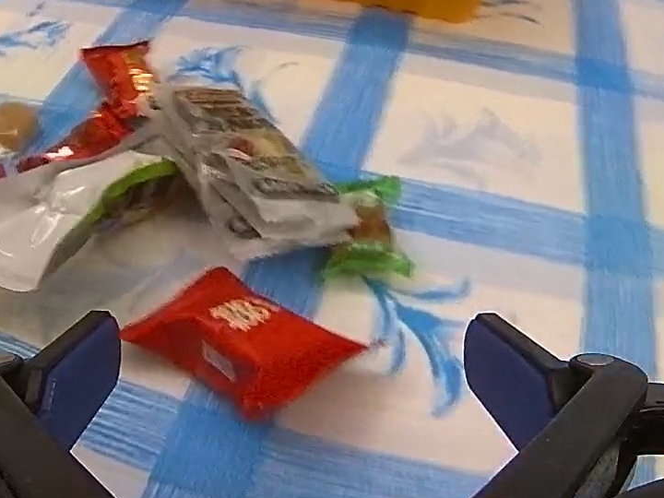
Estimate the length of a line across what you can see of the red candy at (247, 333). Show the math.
True size ≈ 3.1 cm
Edge pixels: (216, 389), (267, 298)
Size in pixels = √((267 - 216)² + (389 - 298)²) = 104 px
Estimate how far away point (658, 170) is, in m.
0.265
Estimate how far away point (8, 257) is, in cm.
20.1
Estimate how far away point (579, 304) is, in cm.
21.9
